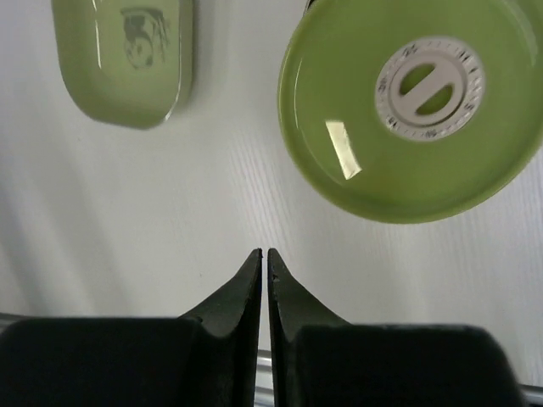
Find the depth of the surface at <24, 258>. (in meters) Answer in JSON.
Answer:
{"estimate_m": 0.524}
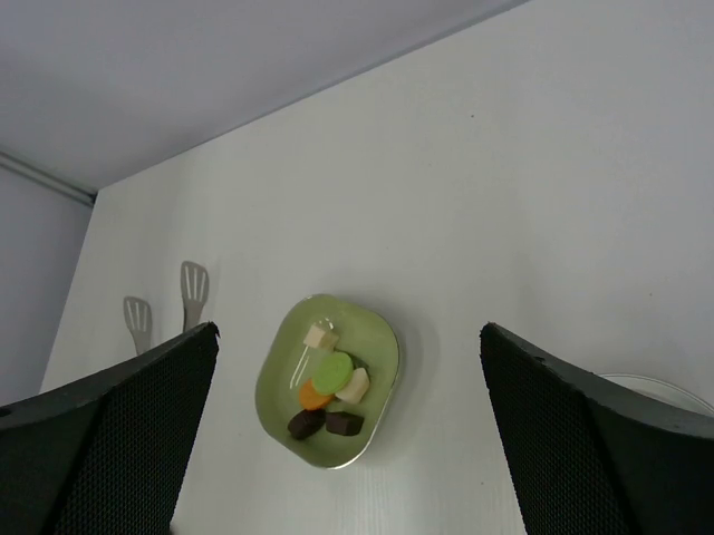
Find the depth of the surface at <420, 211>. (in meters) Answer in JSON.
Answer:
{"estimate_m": 0.446}
